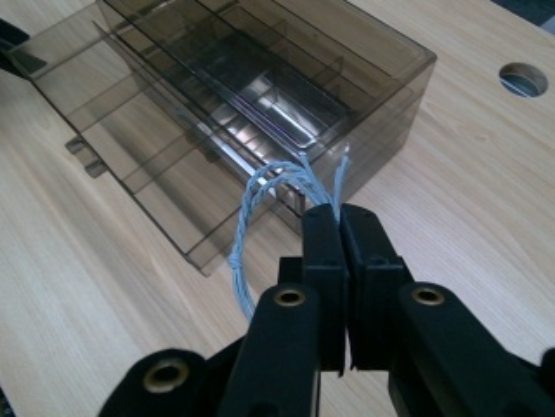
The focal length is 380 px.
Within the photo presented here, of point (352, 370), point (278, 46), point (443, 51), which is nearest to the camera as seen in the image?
point (352, 370)

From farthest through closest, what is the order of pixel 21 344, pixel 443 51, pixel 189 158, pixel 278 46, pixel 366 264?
pixel 443 51, pixel 278 46, pixel 189 158, pixel 21 344, pixel 366 264

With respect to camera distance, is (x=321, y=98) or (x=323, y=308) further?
(x=321, y=98)

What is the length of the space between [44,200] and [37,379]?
0.480ft

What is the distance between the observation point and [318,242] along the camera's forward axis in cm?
8.7

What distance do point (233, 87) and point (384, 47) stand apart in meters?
0.16

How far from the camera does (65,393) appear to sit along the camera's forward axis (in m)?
0.27

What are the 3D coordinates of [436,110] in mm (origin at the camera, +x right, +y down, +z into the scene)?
(158, -98, 364)

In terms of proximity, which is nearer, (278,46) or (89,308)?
(89,308)

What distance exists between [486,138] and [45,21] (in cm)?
49.9

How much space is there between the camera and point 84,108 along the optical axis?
269 millimetres

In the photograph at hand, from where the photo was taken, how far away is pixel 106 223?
324 mm

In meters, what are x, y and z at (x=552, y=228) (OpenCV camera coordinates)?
(0.233, 0.017, 0.301)

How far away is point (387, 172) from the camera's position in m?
0.33

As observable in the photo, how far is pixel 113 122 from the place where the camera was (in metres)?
0.37

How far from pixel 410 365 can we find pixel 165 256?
26.4 cm

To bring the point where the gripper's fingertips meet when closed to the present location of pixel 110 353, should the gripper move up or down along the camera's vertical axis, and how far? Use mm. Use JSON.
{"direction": "down", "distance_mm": 95}

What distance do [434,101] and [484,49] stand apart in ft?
0.33

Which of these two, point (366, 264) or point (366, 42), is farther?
point (366, 42)

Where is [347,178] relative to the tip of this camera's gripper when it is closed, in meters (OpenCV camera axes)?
(0.037, -0.032, 0.174)

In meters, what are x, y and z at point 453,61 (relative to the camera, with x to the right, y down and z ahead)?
(0.190, -0.159, 0.393)

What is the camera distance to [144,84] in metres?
0.29

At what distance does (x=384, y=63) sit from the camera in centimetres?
29.6

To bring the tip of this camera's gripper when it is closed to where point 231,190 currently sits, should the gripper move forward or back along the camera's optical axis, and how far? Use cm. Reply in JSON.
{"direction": "forward", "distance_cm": 22.0}

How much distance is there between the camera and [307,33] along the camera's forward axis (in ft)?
1.12

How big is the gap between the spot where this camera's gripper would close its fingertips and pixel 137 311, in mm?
224

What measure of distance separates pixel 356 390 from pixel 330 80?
10.22 inches
